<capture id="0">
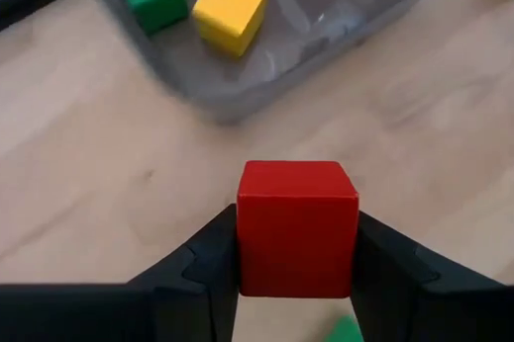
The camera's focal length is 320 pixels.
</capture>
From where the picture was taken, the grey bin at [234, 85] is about 20 cm away.
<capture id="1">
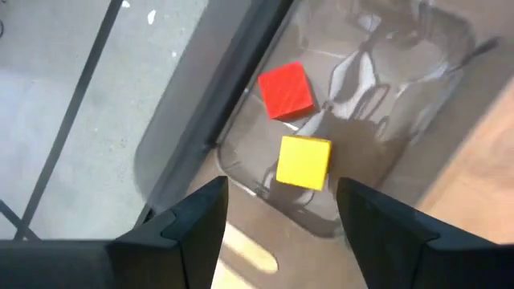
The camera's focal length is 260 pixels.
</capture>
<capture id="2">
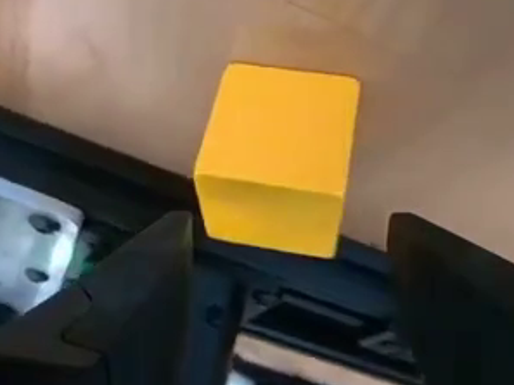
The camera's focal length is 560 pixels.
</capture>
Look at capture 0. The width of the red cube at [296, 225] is 3 cm.
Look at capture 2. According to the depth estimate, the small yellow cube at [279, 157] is 11 cm from the camera.
